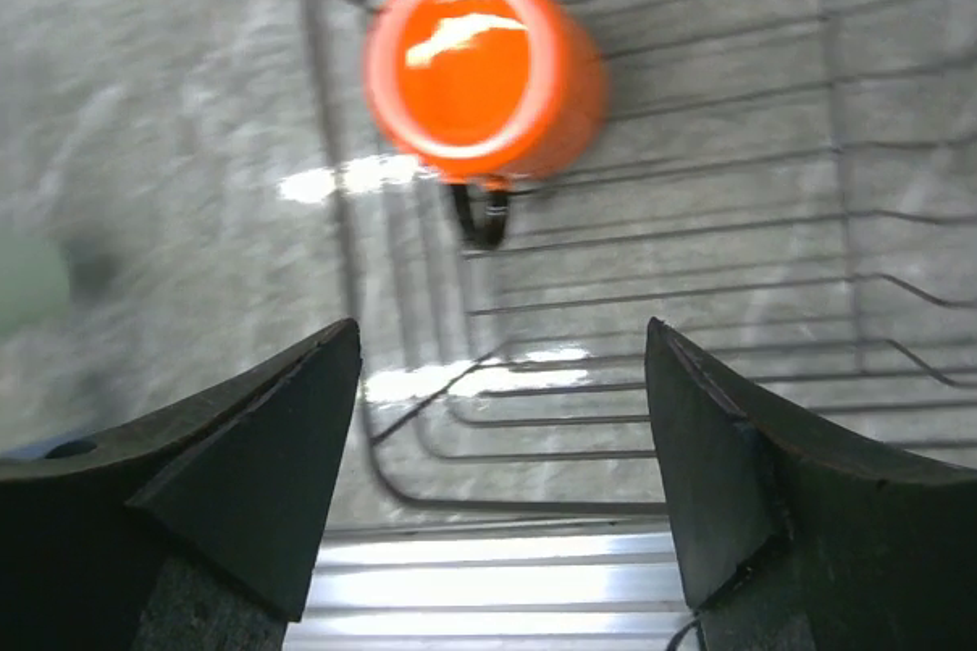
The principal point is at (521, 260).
What is the 3D position of the orange mug relative to the camera, given as x, y, z in centimeters with axes x forward, y left, z up? Answer: (24.2, 1.4, 6.8)
Determine the 3D coordinates of the small handle in the camera frame, defined as x forward, y left, z up, and express them in centimeters. Answer: (30.7, 1.7, 1.2)
